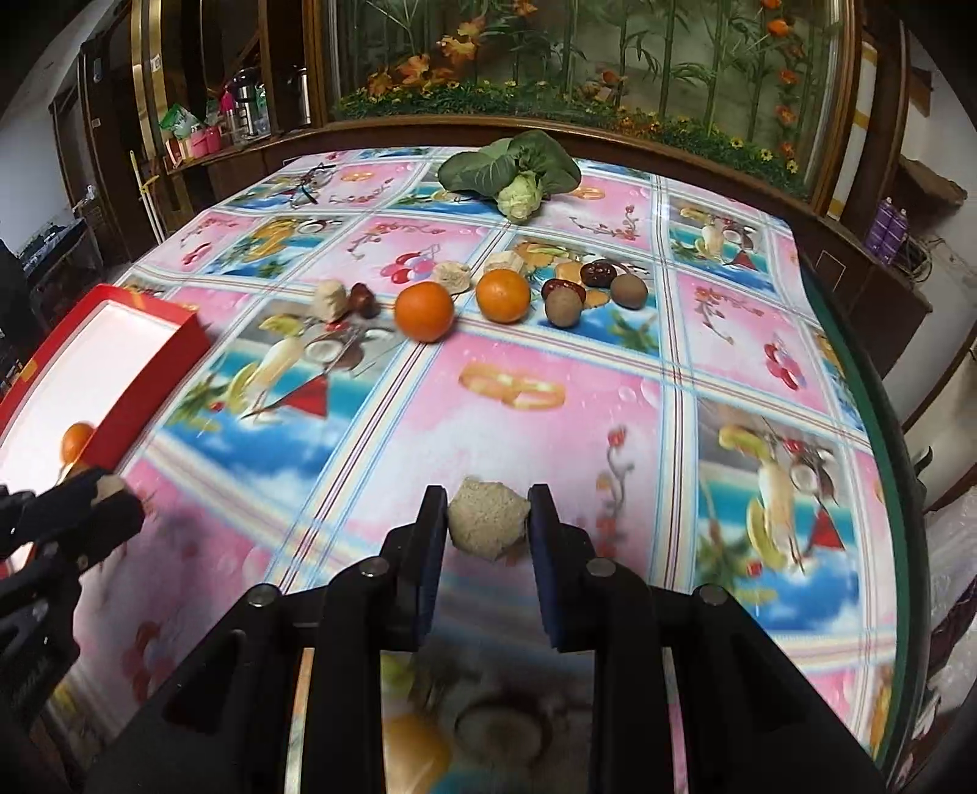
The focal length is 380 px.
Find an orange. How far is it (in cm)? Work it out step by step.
Location: (504, 291)
Edge pixels: (475, 295), (530, 295)
Span in pixels = 530 - 475 = 55 px
True span: about 2.9 cm
Distance = focal length * true span / span in pixels = 380 * 2.9 / 55 = 20.0 cm
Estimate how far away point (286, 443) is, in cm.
15.5
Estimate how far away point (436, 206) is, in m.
0.329
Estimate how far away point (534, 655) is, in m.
0.104
